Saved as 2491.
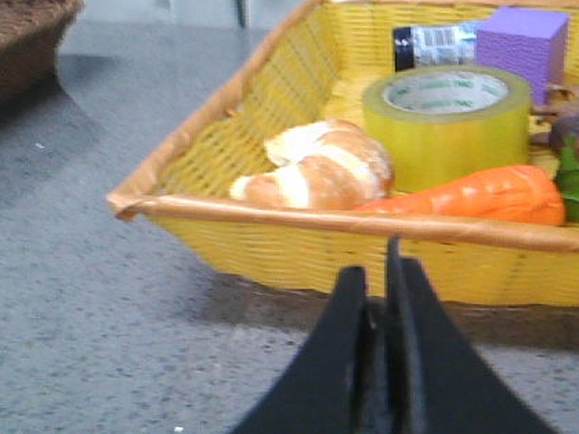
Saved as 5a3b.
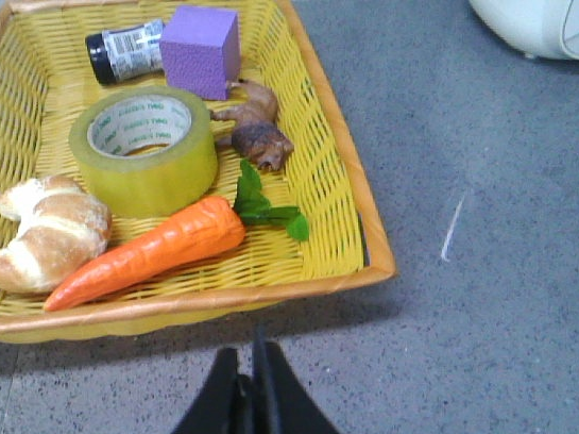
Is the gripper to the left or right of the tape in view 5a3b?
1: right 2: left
1
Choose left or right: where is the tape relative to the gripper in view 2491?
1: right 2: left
1
